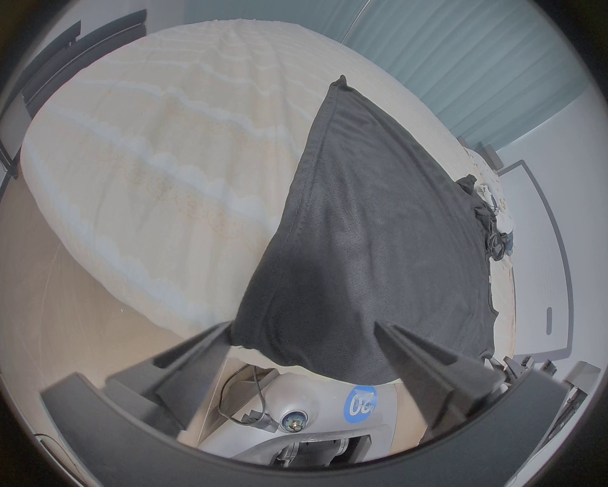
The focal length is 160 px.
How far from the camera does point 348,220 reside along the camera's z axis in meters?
0.14

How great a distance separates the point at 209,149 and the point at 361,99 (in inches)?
11.98

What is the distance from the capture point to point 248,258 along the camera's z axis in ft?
0.34

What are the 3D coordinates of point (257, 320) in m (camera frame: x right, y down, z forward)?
(-0.030, 0.051, 0.101)

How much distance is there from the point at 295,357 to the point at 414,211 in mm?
215

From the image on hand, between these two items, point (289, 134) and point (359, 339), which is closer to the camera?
point (359, 339)

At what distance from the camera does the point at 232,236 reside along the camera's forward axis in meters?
0.10

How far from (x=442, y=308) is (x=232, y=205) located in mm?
272

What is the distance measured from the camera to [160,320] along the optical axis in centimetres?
8.5

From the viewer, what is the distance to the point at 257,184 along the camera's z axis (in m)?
0.12

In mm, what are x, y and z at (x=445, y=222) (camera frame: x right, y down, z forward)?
(248, -36, 229)

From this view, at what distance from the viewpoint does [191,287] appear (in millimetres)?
88

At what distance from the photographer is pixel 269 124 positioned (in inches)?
5.57

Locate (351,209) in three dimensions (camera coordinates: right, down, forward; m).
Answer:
(0.044, -0.031, 0.146)

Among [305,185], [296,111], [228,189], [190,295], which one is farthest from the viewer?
[296,111]

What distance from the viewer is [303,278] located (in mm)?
118

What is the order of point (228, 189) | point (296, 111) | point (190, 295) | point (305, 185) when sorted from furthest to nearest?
point (296, 111), point (305, 185), point (228, 189), point (190, 295)

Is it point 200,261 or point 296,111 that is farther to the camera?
point 296,111

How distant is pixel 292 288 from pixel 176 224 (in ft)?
0.30

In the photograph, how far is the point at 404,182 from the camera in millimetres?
199

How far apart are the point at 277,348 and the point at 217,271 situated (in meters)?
0.07

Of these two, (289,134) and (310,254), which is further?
(289,134)

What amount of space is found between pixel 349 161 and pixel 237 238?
14.0 cm
